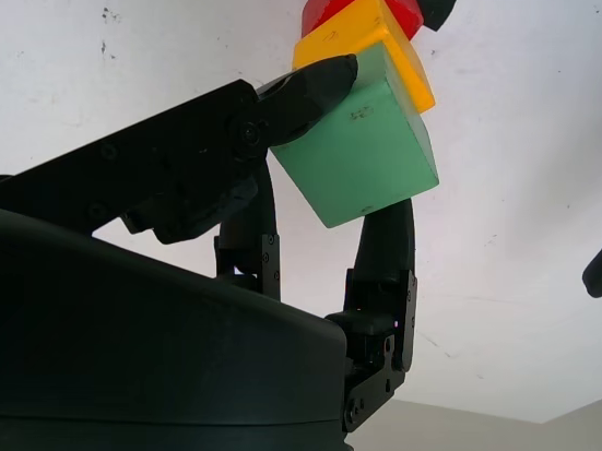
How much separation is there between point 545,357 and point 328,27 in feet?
1.922

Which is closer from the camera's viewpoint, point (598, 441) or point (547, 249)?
point (547, 249)

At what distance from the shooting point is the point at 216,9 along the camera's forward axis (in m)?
0.261

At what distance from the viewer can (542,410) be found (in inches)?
29.38

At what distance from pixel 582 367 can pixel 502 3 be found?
576 millimetres

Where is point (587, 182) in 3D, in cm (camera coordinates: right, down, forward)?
(24.0, -3.6, 35.0)

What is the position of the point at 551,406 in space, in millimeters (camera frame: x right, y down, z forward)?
(436, 316, 735)

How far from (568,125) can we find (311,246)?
9.47 inches

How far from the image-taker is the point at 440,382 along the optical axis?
0.668 meters

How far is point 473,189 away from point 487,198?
0.060 feet

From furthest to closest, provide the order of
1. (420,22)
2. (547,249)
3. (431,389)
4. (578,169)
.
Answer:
1. (431,389)
2. (547,249)
3. (578,169)
4. (420,22)

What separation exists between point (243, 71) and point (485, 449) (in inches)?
29.35

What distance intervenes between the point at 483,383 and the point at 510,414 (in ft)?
0.546

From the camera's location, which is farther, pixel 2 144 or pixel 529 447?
pixel 529 447

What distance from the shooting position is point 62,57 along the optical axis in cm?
29.1

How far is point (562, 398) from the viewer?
70.1 centimetres

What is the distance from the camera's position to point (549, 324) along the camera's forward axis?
20.70 inches

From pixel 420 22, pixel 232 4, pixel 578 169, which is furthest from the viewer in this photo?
pixel 578 169

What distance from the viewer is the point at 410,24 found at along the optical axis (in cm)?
20.8

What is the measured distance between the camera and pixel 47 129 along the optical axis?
0.338 meters

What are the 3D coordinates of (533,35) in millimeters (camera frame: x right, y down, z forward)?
(145, -119, 260)

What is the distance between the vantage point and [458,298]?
1.605ft

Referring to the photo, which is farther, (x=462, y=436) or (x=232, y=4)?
(x=462, y=436)
